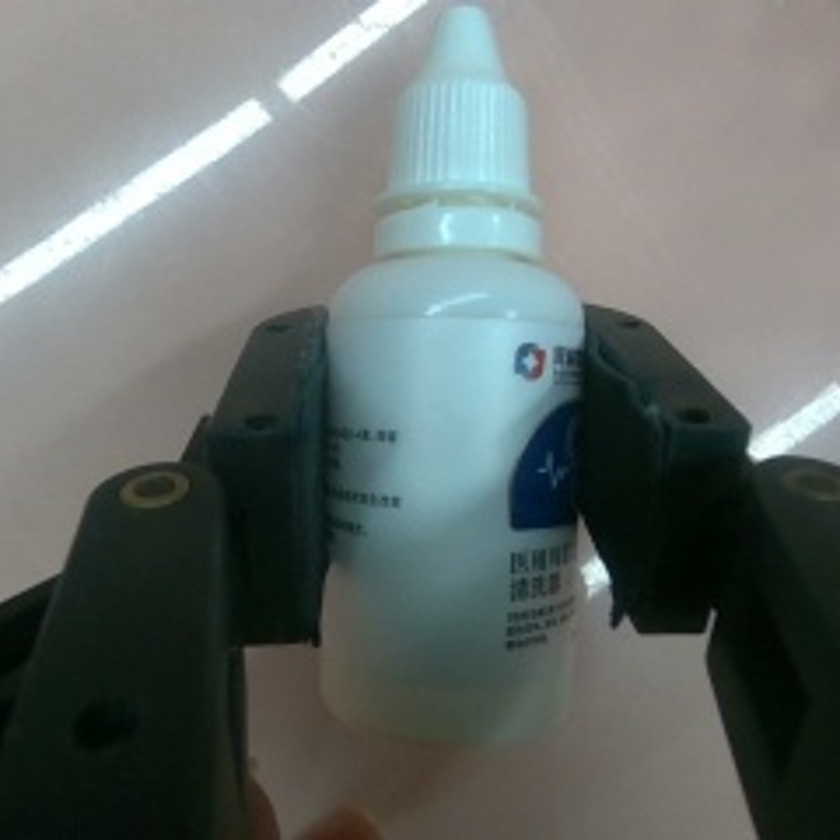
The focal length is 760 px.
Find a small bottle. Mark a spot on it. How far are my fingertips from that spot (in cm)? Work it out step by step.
Where the fingertips would meet: pixel (440, 387), depth ≈ 10.8 cm
Small bottle: pixel (453, 320), depth ≈ 8.2 cm
Ahead = object depth - fingertip depth = 8.2 - 10.8 = -2.6 cm
Right of the fingertips ≈ 0.0 cm
Down from the fingertips ≈ -0.6 cm
Straight-line distance = √(ahead² + right² + down²) = √((-2.6)² + 0.0² + (-0.6)²) = 2.7 cm
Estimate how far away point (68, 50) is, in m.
0.105
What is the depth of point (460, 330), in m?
0.082
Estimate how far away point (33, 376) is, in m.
0.107
